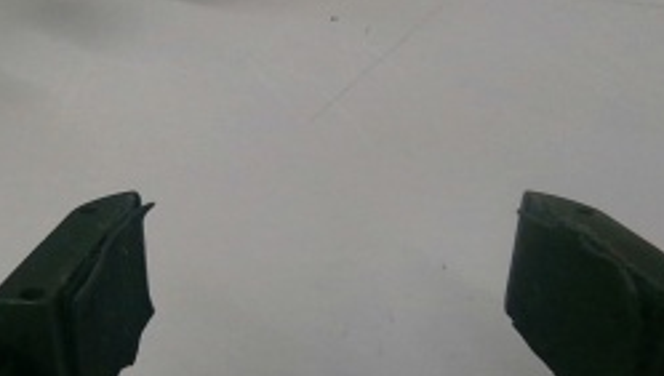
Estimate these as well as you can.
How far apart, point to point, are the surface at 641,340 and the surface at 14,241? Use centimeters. 18.7 centimeters.
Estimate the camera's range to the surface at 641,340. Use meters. 0.072 meters.
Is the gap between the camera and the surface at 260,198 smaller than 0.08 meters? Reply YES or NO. NO.
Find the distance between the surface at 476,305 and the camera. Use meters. 0.154 meters.
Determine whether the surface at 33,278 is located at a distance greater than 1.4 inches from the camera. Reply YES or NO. YES.
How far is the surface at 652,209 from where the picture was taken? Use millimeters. 173 millimeters.
